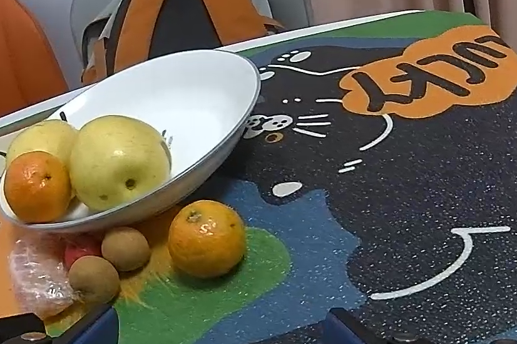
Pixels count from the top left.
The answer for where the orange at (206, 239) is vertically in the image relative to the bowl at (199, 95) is down.
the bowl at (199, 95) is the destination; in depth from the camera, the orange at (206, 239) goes farther
